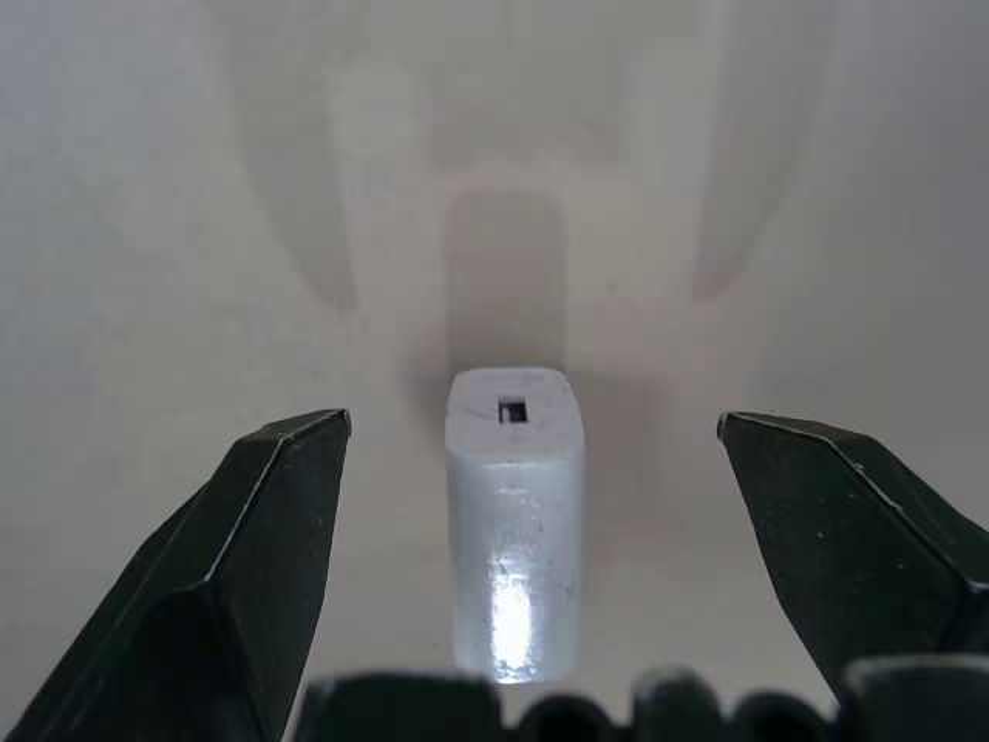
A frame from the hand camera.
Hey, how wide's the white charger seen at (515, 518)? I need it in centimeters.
2.2cm
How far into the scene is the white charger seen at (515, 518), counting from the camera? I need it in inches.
3.9in
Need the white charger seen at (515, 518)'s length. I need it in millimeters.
57mm
